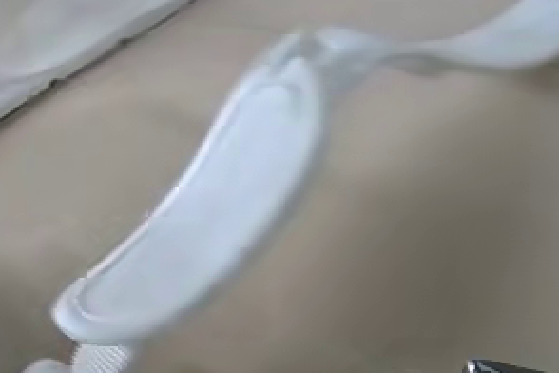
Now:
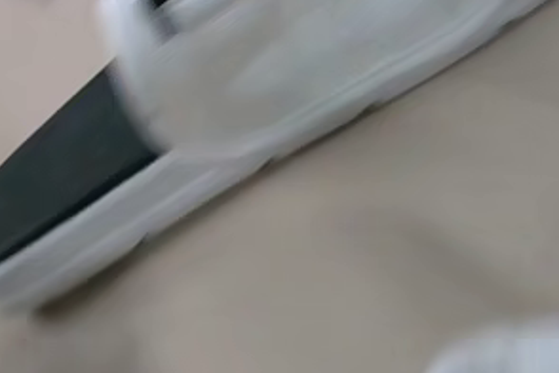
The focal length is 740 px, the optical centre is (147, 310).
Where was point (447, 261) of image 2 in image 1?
[177, 122]
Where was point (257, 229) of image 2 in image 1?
[47, 128]
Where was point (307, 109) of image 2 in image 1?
[80, 39]
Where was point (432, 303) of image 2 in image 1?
[169, 145]
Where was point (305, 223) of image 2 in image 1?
[82, 118]
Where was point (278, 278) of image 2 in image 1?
[65, 154]
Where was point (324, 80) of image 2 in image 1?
[91, 17]
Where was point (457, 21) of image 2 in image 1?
out of view
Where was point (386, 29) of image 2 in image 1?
out of view
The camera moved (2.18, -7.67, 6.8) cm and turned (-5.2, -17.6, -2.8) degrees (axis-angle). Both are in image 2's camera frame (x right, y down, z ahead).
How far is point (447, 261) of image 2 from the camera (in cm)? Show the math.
Match in image 1: (177, 122)
Lens distortion: small
Without the rotation = (177, 122) rotated by (5.2, 17.6, 2.8) degrees = (432, 41)
Disparity in y = 41 − 261 = -220 px
Pixels from centre = 41 − 310 = -269 px
Depth = (focal length × move down − pixels from centre × move ahead) ÷ disparity = (740 × (-7.67) − (-269) × 6.8) ÷ (-220) = (-5675.8 − (-1829.2)) ÷ (-220) = -3846.6 ÷ (-220) = 17.5 cm
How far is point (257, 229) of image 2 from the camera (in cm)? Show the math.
Match in image 1: (47, 128)
Lens distortion: small
Without the rotation = (47, 128) rotated by (5.2, 17.6, 2.8) degrees = (288, 54)
Disparity in y = 54 − 229 = -175 px
Pixels from centre = 54 − 310 = -256 px
Depth = (focal length × move down − pixels from centre × move ahead) ÷ disparity = (740 × (-7.67) − (-256) × 6.8) ÷ (-175) = (-5675.8 − (-1740.8)) ÷ (-175) = -3935 ÷ (-175) = 22.5 cm
